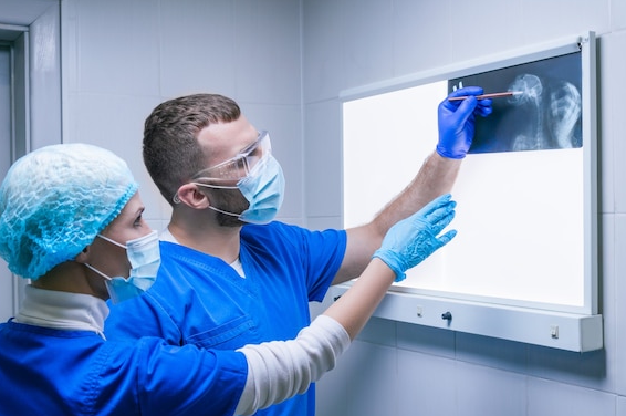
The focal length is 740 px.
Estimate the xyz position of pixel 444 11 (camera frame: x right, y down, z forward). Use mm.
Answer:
(324, -485, 1822)

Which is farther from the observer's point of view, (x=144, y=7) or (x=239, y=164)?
(x=144, y=7)

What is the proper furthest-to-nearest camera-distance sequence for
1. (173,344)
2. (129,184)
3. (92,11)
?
(92,11), (173,344), (129,184)

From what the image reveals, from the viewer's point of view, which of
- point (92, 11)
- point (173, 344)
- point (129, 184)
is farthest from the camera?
point (92, 11)

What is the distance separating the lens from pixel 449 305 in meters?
1.67

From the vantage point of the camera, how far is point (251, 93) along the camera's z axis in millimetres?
2355

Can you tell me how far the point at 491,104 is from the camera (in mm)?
1597

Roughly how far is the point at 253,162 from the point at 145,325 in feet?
1.30

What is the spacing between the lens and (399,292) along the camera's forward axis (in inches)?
74.3

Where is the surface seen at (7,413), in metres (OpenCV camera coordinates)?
(-0.43, 0.29, 1.03)

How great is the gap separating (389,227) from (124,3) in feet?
3.53

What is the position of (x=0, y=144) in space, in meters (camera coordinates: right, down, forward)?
(-0.93, -0.19, 2.21)

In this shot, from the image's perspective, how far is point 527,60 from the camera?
153cm

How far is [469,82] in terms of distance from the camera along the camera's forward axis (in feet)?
5.48

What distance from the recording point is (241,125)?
1.52 metres

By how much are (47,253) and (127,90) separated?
1.22 metres

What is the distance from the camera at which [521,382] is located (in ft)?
5.22

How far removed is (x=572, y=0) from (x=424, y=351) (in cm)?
90

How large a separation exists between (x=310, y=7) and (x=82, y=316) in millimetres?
1568

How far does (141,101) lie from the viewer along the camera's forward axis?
86.3 inches

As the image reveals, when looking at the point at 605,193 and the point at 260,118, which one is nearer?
the point at 605,193

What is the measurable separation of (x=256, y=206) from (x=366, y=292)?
306mm

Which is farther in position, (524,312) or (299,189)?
(299,189)
